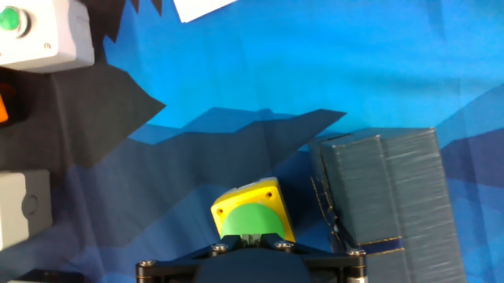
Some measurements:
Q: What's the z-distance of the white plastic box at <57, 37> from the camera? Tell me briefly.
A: 35 cm or so.
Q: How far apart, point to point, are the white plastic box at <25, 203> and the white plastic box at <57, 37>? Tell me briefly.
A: 19 cm
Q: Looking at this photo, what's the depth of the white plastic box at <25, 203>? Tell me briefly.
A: 40 cm or so.
